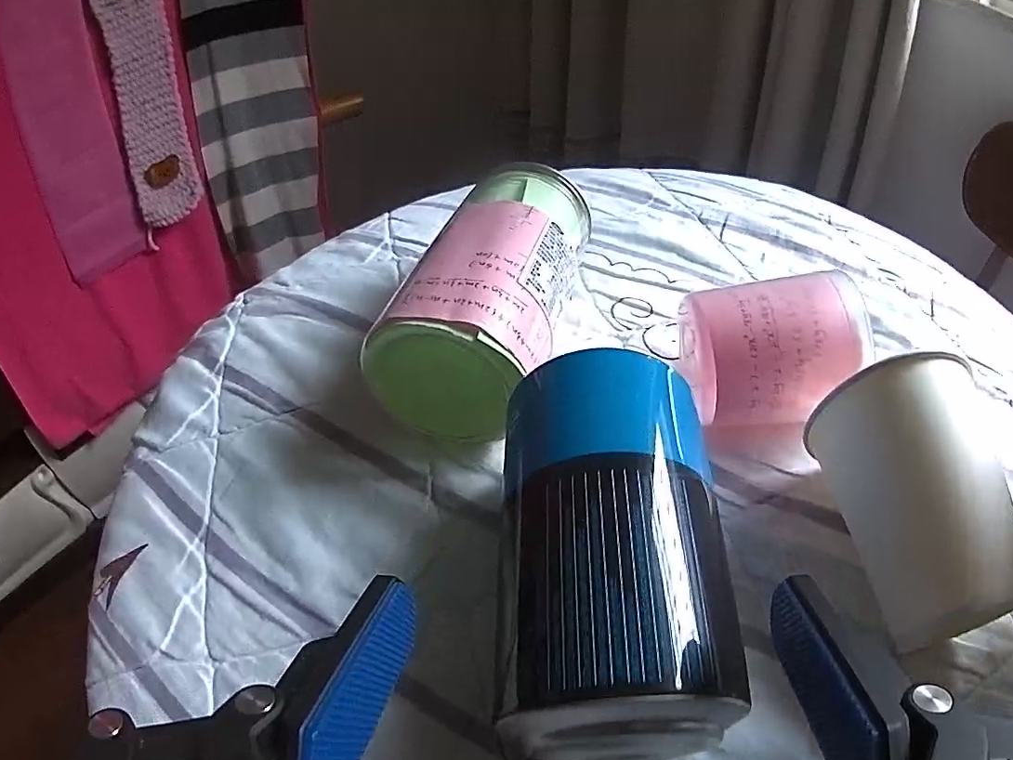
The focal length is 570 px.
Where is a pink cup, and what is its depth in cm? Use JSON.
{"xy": [774, 350], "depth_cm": 20.2}
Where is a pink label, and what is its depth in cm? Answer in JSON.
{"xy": [477, 304], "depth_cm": 18.7}
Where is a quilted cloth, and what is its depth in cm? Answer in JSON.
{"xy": [277, 527], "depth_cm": 19.3}
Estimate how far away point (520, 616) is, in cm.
12.9
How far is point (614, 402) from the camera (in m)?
0.161
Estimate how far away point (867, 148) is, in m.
0.666
